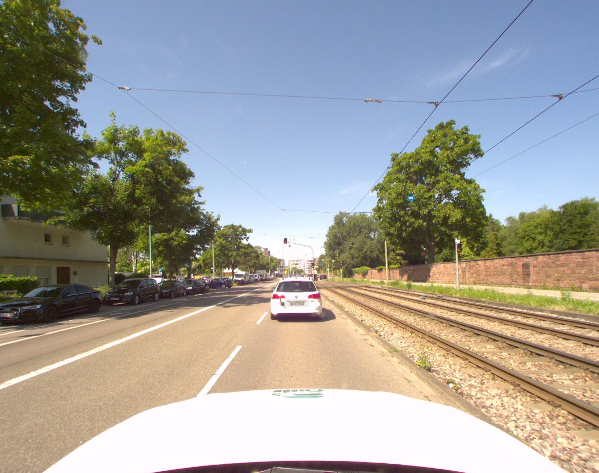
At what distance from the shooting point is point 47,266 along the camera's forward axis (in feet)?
81.8

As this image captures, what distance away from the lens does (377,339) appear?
6774 millimetres

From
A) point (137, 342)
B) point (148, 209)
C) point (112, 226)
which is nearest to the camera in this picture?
point (137, 342)

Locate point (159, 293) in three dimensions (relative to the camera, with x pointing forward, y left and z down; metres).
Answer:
(21.93, 10.04, 4.02)

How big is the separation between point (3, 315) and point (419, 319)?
584 inches

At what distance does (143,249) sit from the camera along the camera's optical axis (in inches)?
1284

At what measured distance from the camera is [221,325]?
9.31 metres

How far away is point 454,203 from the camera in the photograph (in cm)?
3311

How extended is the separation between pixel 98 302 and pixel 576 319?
756 inches

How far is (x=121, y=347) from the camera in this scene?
6.52m

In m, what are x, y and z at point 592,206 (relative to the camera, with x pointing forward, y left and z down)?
(71.07, -64.20, -6.09)

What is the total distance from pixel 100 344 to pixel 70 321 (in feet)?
22.6

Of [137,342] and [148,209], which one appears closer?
[137,342]

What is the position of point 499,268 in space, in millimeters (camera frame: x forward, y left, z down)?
(22445, -14174, 2303)

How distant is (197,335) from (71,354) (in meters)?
2.68

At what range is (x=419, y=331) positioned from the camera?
7679mm

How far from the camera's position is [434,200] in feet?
108

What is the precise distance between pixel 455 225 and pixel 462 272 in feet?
16.9

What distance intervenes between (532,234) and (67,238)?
302 feet

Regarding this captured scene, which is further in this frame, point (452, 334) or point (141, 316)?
point (141, 316)

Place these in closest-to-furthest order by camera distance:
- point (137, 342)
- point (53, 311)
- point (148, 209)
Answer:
point (137, 342), point (53, 311), point (148, 209)

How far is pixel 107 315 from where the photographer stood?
1343cm

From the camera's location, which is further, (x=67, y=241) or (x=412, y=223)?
(x=412, y=223)
